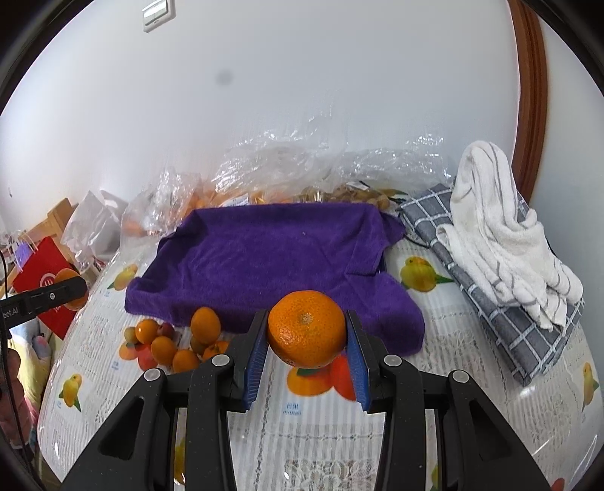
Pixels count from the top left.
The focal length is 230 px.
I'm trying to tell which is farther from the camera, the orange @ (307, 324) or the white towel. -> Looks like the white towel.
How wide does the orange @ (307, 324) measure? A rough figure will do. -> It's about 35 millimeters across.
